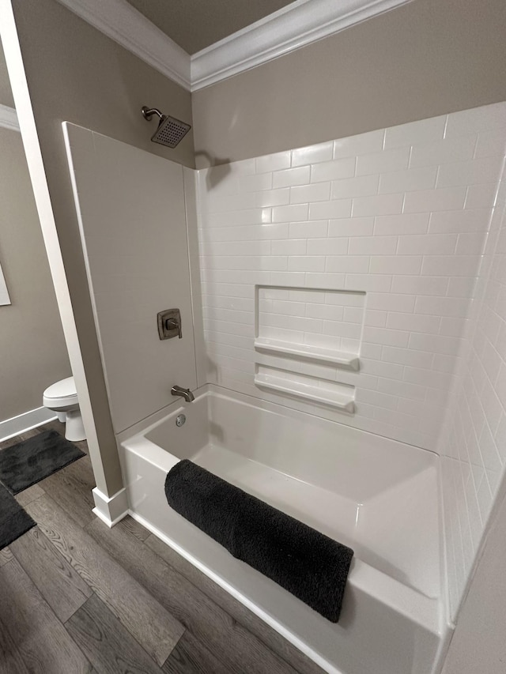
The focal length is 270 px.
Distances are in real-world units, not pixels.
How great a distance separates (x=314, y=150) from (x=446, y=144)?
508 mm

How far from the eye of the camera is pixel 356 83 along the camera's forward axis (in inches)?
42.8

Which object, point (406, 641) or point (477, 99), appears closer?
point (406, 641)

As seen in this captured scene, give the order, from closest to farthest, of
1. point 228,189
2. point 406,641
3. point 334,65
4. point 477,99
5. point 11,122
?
1. point 406,641
2. point 477,99
3. point 334,65
4. point 228,189
5. point 11,122

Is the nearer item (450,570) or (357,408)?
(450,570)

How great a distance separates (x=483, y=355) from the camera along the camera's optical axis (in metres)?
0.88

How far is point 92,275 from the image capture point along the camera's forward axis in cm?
113

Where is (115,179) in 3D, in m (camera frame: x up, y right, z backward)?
(0.68, -0.60, -1.16)

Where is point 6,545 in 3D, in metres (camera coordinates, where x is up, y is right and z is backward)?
(-1.03, -1.22, -1.33)

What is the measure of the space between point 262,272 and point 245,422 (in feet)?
3.17

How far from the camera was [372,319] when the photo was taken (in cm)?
126

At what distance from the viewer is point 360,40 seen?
3.43 feet

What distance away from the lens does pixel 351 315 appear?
1.32 metres

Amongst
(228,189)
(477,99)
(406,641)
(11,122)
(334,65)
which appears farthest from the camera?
(11,122)

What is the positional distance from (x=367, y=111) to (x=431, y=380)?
116 centimetres

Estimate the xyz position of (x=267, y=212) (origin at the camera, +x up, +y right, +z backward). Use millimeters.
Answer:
(646, 76, -1392)

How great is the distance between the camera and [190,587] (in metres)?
1.16

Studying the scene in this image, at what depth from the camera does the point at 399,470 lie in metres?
1.33

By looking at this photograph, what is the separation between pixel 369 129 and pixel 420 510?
1.58m

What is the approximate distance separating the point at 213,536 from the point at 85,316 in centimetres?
102

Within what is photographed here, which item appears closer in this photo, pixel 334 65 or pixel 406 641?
pixel 406 641

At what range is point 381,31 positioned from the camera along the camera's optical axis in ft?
3.30

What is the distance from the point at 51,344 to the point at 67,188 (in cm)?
168
